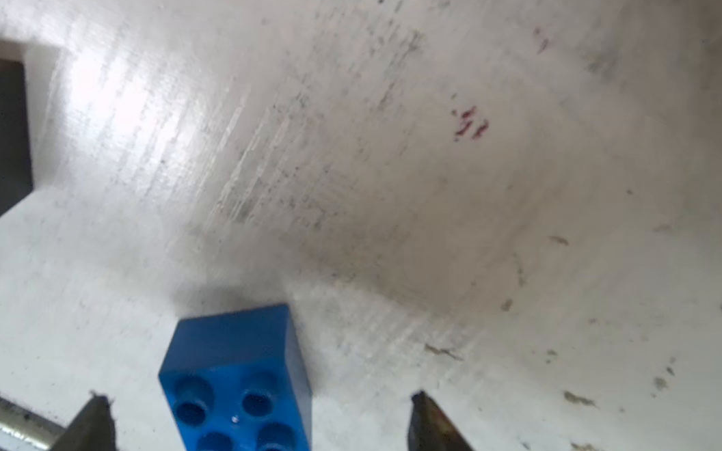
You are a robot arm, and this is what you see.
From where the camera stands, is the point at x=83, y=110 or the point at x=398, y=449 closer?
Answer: The point at x=83, y=110
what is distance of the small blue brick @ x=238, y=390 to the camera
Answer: 0.110 meters
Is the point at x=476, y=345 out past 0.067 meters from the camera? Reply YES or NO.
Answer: YES
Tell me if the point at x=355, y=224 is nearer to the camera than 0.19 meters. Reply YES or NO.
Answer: YES
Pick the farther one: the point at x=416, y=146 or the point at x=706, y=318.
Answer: The point at x=706, y=318
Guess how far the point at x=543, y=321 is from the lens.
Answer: 0.136 meters
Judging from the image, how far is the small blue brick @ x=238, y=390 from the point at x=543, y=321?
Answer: 0.080 meters
